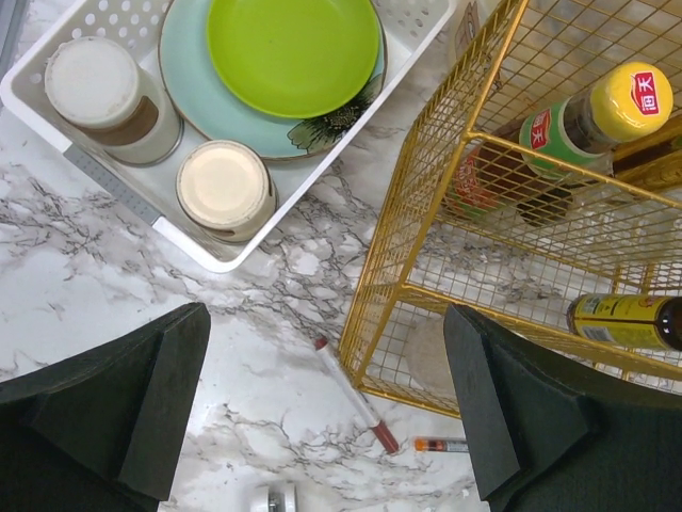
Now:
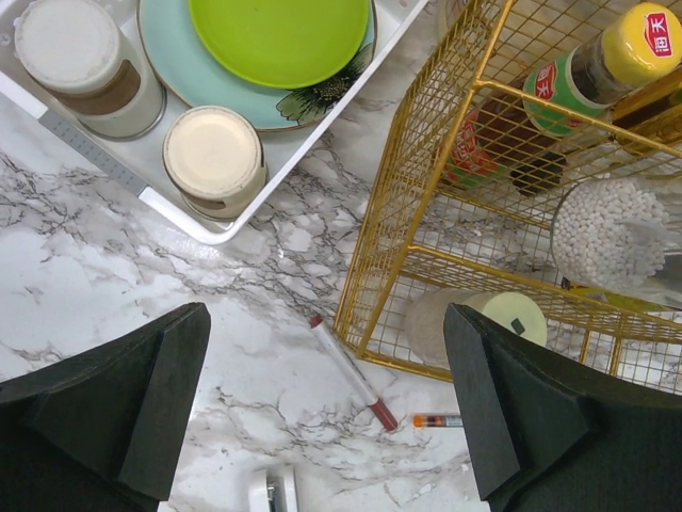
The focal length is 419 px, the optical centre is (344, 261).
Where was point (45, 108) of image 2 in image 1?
[69, 142]
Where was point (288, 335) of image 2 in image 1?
[293, 356]
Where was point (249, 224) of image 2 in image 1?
[259, 248]
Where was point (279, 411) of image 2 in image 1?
[283, 429]
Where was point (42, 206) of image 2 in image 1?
[66, 228]
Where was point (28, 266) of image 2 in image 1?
[52, 284]
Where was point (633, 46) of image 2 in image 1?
[620, 104]
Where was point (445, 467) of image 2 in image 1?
[446, 492]
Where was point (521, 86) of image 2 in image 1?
[518, 130]
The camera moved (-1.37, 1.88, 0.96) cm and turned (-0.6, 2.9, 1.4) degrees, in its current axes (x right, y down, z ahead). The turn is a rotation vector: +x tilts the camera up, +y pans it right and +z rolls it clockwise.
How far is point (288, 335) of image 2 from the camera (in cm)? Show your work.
Match in image 1: (293, 356)
Lens distortion: small
With the camera's turn undone = (293, 356) rotated by (0.6, -2.9, -1.4) degrees = (274, 354)
Parallax in y = 354 − 335 = 19 px
Pixels from centre = 354 − 261 = 93 px
Depth = (focal length × move down − pixels from centre × move ahead) ÷ parallax = (419 × 1.88 − 93 × 0.96) ÷ 19 = (787.72 − 89.28) ÷ 19 = 698.44 ÷ 19 = 36.8 cm
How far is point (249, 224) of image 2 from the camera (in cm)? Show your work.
Match in image 1: (259, 248)
Lens distortion: small
With the camera's turn undone = (259, 248) rotated by (0.6, -2.9, -1.4) degrees = (236, 246)
Parallax in y = 246 − 224 = 22 px
Pixels from centre = 246 − 261 = -15 px
Depth = (focal length × move down − pixels from centre × move ahead) ÷ parallax = (419 × 1.88 − (-15) × 0.96) ÷ 22 = (787.72 − (-14.4)) ÷ 22 = 802.12 ÷ 22 = 36.5 cm
